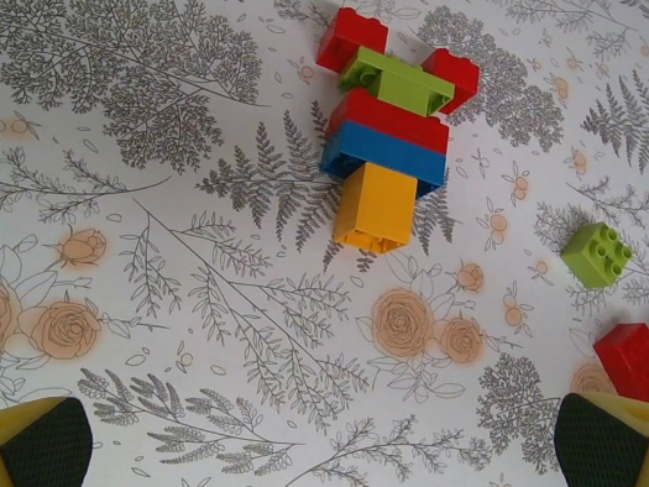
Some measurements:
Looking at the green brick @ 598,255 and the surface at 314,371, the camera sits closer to the surface at 314,371.
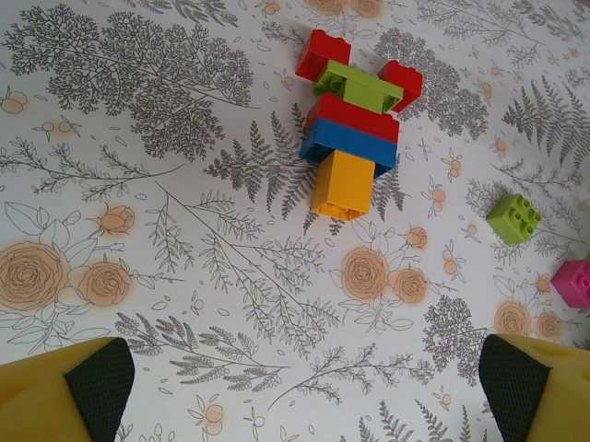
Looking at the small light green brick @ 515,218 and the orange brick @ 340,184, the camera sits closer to the orange brick.
